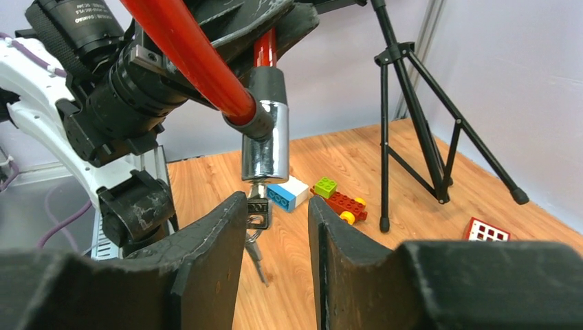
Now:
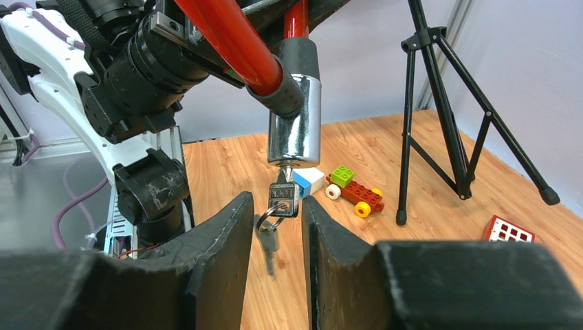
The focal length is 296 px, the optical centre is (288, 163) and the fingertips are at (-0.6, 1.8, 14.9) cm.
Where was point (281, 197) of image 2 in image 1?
[256, 211]
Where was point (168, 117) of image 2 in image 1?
[150, 139]
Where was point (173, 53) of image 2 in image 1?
[153, 81]
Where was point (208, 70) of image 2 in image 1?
[186, 95]
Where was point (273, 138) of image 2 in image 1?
[246, 159]
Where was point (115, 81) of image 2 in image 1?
[97, 107]
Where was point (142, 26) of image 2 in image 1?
[122, 56]
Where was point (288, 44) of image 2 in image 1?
[258, 72]
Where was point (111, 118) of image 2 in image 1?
[93, 143]
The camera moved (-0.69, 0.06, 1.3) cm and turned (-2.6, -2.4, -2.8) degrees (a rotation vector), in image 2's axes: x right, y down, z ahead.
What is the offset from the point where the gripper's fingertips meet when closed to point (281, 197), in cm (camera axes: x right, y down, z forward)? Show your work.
Match in image 1: (256, 211)
Lens distortion: small
Corrected for the turn = (256, 211) rotated by (2.6, 2.4, 2.8) degrees = (267, 196)
Disparity in x = 267 − 281 = -14 px
Pixels from centre = 267 − 288 = -21 px
Depth = (focal length × move right − pixels from centre × move ahead) / disparity = (296 × (-0.69) − (-21) × 1.3) / (-14) = (-204.24 − (-27.3)) / (-14) = -176.94 / (-14) = 12.6 cm
Right of the camera = (x − centre x) × depth / focal length = (281 − 288) × 12.6 / 296 = -0.3 cm
Down from the camera = (y − centre y) × depth / focal length = (197 − 163) × 12.6 / 296 = 1.4 cm
Offset = (right, down, depth) − fingertips = (-0.3, 1.4, 12.6) − (-0.6, 1.8, 14.9) = (0.3, -0.4, -2.3) cm
Would the fingertips close on that exact spot? no
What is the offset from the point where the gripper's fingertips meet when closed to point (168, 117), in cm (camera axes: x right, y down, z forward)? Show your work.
Match in image 1: (150, 139)
Lens distortion: small
Corrected for the turn = (150, 139) rotated by (2.6, 2.4, 2.8) degrees = (166, 120)
Disparity in y = 120 − 117 = 3 px, too small to triangulate
Depth ≈ 27.5 cm
Right of the camera ≈ -11.3 cm
Down from the camera ≈ -4.2 cm
Offset = (right, down, depth) − fingertips = (-11.3, -4.2, 27.5) − (-0.6, 1.8, 14.9) = (-10.7, -6.0, 12.6) cm
Would the fingertips close on that exact spot? no
